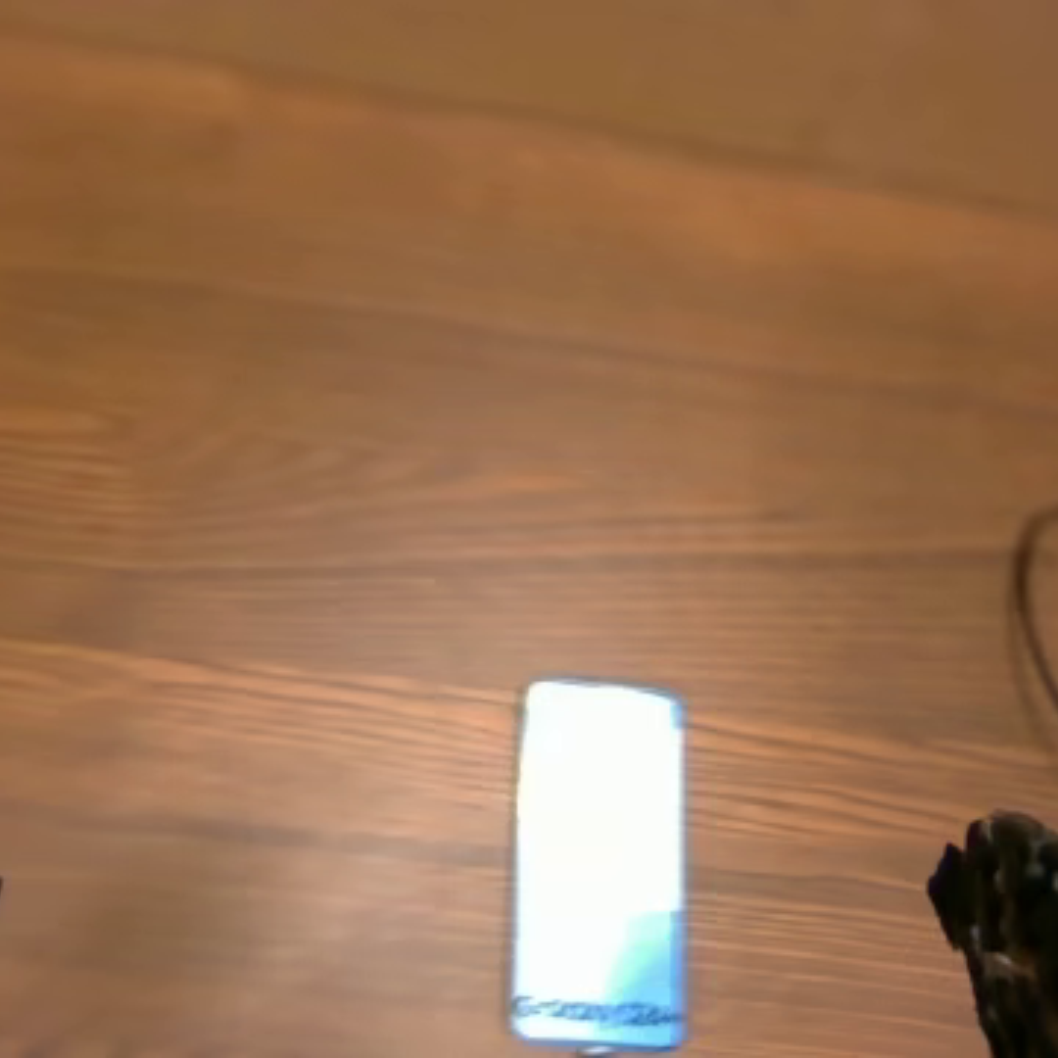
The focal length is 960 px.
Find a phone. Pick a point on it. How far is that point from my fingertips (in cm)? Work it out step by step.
Where the fingertips would meet: at (428, 869), depth ≈ 9.5 cm
Phone: at (601, 730), depth ≈ 46.5 cm
Ahead = object depth − fingertip depth = 46.5 − 9.5 = 37.0 cm
Right of the fingertips ≈ 8.0 cm
Down from the fingertips ≈ 6.3 cm
Distance = √(ahead² + right² + down²) = √(37.0² + 8.0² + 6.3²) = 38.4 cm
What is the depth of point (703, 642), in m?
0.492
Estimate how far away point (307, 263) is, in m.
0.545
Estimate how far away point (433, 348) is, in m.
0.536
